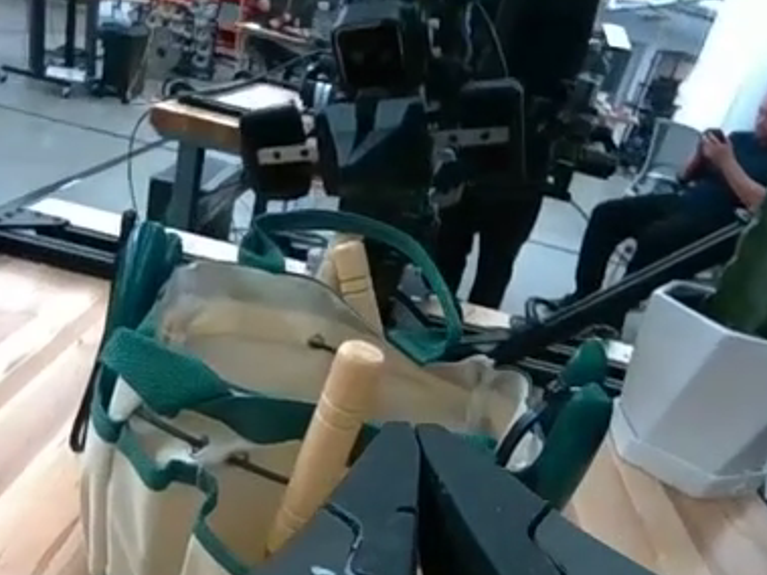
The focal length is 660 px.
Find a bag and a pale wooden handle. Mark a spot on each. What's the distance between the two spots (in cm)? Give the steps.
Bag: pixel (223, 329), depth ≈ 33.1 cm
Pale wooden handle: pixel (351, 252), depth ≈ 36.0 cm
Gap in the image plane ≈ 7.7 cm
Depth gap = 36.0 − 33.1 = 2.9 cm
Total distance = √(gap in the image plane² + depth gap²) = √(7.7² + 2.9²) = 8.2 cm
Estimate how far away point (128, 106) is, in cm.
513.0
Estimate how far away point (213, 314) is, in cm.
32.7
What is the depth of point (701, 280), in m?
0.589
